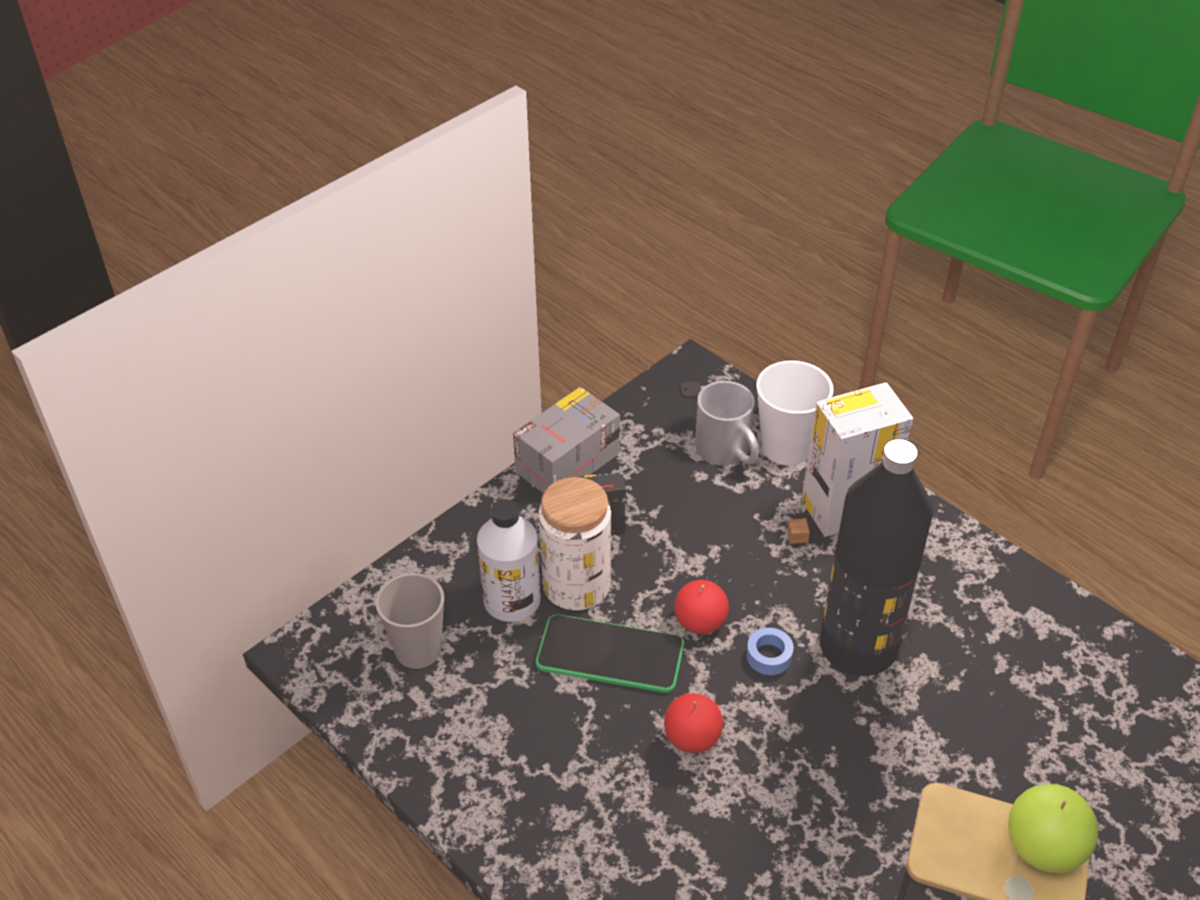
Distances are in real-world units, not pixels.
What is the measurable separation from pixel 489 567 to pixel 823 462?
1.329ft

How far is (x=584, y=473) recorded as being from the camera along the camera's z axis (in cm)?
173.6

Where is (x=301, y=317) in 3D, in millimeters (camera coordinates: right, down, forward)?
(-389, -173, 1831)

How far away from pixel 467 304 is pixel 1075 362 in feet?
3.76

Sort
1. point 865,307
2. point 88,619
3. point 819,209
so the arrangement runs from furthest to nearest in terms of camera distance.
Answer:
point 819,209 > point 865,307 > point 88,619

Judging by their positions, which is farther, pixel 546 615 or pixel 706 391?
pixel 706 391

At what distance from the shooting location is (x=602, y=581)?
158.1 centimetres

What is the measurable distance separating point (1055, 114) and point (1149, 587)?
1.56 meters

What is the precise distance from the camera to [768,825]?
141.5cm

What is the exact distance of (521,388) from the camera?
89.91 inches

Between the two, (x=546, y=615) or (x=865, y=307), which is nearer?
(x=546, y=615)

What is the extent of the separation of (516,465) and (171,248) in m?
1.83

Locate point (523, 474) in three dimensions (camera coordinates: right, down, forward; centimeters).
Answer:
(-9.5, 3.0, 173.9)

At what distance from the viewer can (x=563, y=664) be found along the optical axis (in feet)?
5.06

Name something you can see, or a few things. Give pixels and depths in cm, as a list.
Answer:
- coin (1018, 888): 108.7 cm

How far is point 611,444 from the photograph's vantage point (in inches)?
68.75

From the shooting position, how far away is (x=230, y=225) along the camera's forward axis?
3326mm

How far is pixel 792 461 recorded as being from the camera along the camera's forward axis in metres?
1.75
